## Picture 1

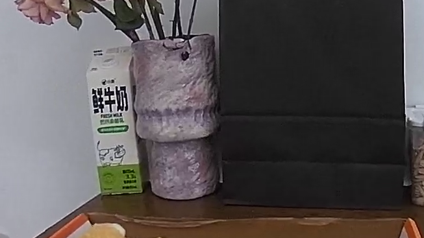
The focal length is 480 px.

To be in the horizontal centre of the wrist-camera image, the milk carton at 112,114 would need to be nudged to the right.
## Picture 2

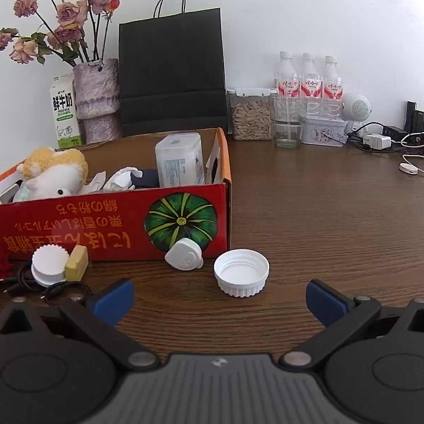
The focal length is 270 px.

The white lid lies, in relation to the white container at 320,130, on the left side of it in the image.
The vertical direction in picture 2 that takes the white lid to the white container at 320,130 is up.
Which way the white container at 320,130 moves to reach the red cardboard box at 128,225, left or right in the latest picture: left.
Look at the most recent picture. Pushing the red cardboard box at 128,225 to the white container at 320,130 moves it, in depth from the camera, farther
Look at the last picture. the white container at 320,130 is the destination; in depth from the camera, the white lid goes farther
